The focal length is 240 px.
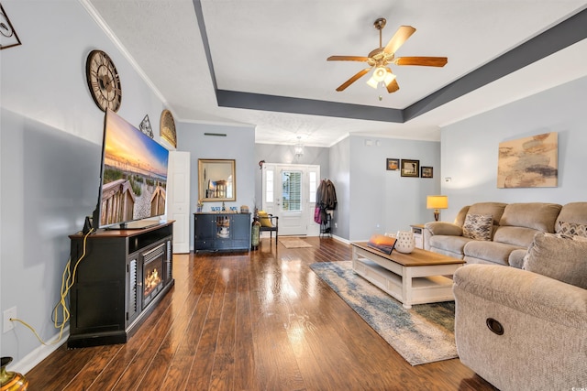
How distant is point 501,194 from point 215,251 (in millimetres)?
5187

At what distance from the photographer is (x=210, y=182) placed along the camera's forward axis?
5043 mm

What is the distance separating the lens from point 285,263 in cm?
402

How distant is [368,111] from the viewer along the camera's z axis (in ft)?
15.8

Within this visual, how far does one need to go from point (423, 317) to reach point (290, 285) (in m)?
1.46

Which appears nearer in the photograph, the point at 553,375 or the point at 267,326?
the point at 553,375

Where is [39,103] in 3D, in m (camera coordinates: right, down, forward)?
(-1.66, -0.60, 1.59)

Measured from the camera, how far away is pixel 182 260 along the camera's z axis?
4164 millimetres

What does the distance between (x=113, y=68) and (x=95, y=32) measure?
0.32 metres

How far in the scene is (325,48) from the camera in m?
2.93

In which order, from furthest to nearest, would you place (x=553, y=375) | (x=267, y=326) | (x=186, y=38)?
(x=186, y=38) → (x=267, y=326) → (x=553, y=375)

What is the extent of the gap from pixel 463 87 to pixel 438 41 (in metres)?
1.23

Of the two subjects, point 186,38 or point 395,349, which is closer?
point 395,349

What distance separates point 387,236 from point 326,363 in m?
1.80

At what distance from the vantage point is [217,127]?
16.7 ft

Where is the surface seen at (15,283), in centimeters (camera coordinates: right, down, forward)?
(-165, 52, 143)

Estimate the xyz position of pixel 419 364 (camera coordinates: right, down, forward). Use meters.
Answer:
(0.81, 1.10, 1.56)

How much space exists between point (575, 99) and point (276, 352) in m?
4.60

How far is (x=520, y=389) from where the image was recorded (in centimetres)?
118

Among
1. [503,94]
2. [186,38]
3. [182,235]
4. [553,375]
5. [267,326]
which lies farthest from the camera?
[182,235]

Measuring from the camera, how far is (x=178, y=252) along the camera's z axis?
182 inches

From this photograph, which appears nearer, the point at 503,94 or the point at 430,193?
the point at 503,94

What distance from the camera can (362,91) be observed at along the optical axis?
4.13 meters
